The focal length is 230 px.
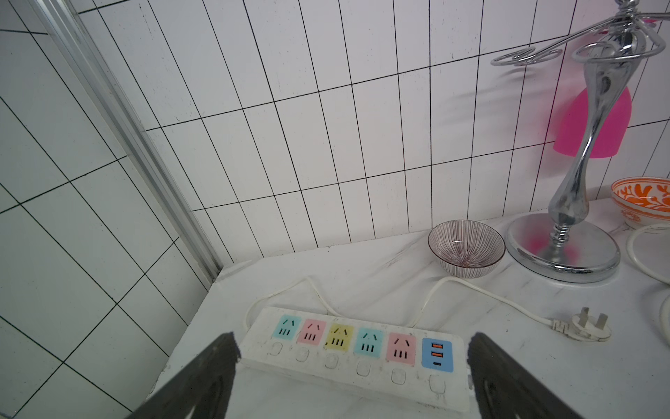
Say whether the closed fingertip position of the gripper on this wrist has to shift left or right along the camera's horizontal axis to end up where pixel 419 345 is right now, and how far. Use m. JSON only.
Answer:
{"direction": "right", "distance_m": 0.087}

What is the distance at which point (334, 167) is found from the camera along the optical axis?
448mm

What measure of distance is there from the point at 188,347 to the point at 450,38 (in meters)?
0.61

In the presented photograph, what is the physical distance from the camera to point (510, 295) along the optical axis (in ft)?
1.13

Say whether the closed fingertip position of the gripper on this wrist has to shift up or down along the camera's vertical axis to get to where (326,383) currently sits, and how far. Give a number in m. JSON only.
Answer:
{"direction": "down", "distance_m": 0.142}

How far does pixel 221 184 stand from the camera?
1.511ft

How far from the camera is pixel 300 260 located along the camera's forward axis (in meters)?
0.49

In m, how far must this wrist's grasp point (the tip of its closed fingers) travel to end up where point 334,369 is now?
0.22

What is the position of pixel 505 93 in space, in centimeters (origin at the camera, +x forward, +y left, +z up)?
(38.5, -26.0, 18.0)

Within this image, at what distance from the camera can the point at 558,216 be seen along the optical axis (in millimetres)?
357

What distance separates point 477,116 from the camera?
0.40 metres

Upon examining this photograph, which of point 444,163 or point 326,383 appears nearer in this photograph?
point 326,383

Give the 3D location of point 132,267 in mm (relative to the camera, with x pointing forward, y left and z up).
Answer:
(399, 364, -90)

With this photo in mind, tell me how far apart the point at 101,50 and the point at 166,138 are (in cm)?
13.2

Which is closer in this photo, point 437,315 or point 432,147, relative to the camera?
point 437,315

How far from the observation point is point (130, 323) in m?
0.38

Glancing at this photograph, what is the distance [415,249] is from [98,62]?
1.938ft

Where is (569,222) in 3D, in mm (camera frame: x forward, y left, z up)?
(353, -334, -17)

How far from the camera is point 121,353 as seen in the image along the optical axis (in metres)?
0.36

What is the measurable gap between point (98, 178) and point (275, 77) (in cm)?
31.5

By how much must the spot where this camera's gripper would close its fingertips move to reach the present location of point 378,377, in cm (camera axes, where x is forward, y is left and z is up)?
(16.9, -3.5, -12.5)

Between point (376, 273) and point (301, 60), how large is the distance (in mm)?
352

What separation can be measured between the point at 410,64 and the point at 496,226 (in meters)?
0.33

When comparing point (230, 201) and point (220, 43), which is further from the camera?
point (230, 201)

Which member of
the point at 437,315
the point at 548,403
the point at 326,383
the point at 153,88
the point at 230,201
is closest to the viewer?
the point at 548,403

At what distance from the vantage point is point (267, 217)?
498 millimetres

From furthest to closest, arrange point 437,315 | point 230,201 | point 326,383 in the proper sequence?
point 230,201 → point 437,315 → point 326,383
